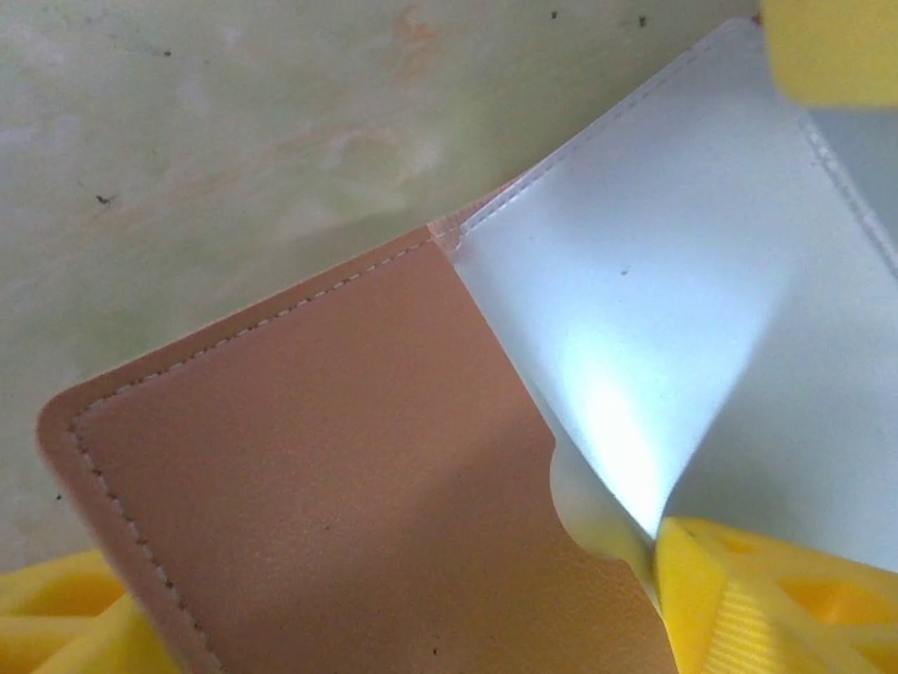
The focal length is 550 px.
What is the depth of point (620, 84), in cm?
10.4
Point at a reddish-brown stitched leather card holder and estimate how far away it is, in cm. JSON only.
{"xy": [324, 479], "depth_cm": 7.3}
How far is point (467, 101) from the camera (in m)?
0.103
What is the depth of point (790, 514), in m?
0.095
